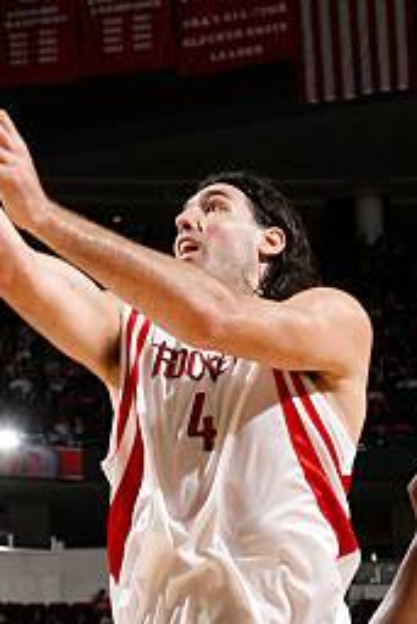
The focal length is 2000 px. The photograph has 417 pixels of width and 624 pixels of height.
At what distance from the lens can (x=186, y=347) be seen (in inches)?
164

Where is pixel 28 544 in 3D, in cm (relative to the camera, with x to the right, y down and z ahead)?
(-256, 329, 2821)

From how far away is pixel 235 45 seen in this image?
79.7 feet

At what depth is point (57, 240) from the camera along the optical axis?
372 cm

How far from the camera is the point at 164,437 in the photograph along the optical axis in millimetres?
4076

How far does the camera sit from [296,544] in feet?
12.9

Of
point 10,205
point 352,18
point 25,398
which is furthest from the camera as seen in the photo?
point 25,398

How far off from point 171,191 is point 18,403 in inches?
160

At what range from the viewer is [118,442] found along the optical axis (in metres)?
4.15

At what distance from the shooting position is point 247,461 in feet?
13.1

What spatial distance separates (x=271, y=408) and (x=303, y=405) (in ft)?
0.24

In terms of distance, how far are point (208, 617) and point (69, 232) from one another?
80 cm

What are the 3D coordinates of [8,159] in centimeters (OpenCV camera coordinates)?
(-37, -28, 375)

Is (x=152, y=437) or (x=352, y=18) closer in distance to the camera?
(x=152, y=437)

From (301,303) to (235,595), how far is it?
618mm

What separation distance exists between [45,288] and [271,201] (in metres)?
0.59

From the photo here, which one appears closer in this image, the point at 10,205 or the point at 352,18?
the point at 10,205

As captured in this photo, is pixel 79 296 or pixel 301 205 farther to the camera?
pixel 301 205

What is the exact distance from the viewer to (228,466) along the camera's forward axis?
13.1ft

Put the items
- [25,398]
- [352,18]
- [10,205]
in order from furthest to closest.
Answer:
[25,398] → [352,18] → [10,205]

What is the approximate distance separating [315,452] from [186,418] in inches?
10.8

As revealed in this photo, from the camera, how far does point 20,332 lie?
96.9ft

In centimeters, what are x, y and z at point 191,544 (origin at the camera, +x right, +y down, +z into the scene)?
(-3, 46, 392)
